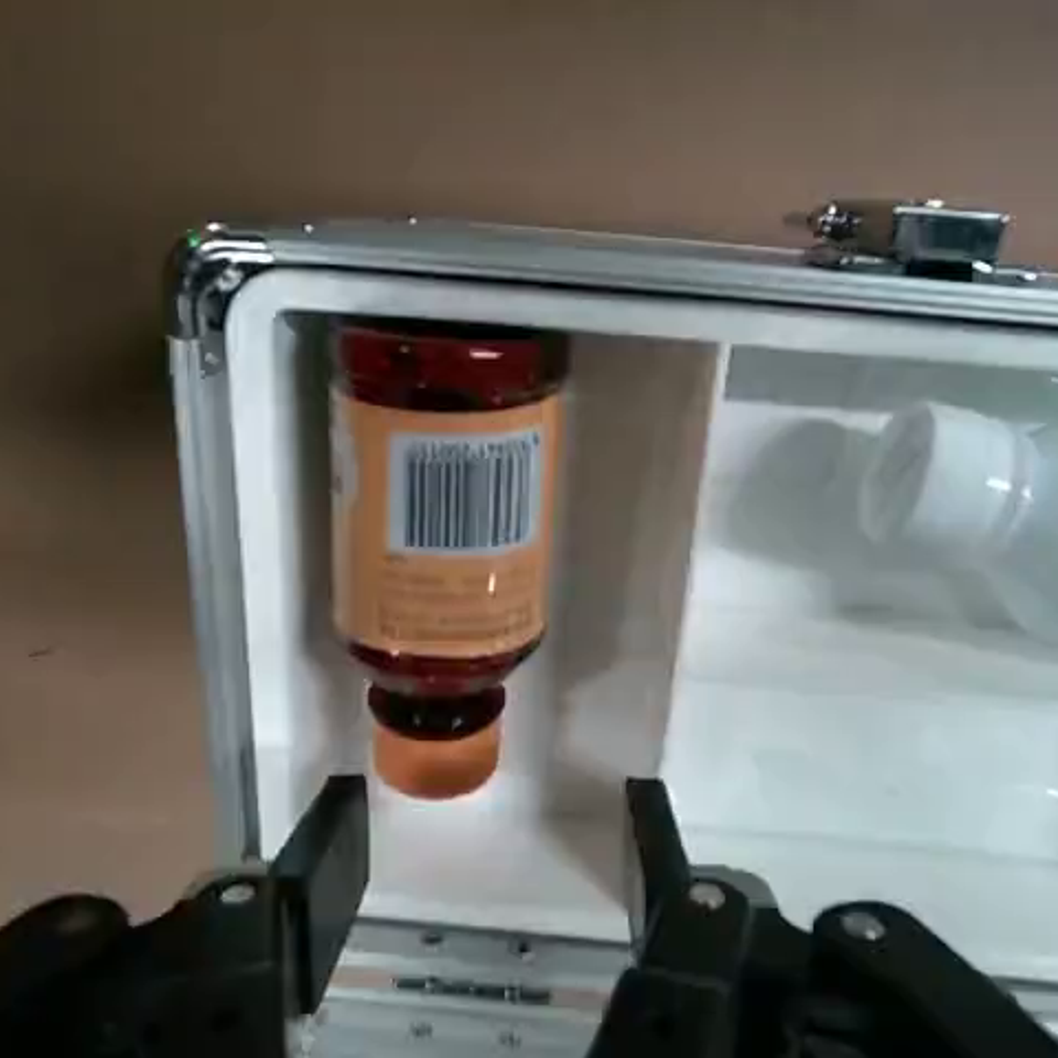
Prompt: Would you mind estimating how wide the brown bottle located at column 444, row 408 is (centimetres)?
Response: 4.1 cm

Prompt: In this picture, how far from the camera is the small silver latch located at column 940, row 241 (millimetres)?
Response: 133 mm

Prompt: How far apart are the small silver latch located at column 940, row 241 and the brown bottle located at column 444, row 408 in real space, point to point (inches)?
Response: 3.3 in

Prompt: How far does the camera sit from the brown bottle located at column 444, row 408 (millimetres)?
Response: 145 mm

